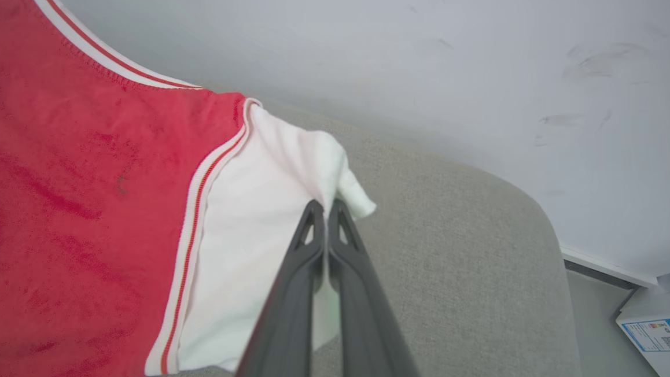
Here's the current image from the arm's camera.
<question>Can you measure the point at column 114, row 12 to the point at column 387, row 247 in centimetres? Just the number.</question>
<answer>61.1</answer>
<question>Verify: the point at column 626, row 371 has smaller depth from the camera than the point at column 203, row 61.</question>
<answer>No</answer>
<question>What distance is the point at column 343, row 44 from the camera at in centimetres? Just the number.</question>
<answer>42.0</answer>
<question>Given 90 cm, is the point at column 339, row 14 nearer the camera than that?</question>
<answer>Yes</answer>
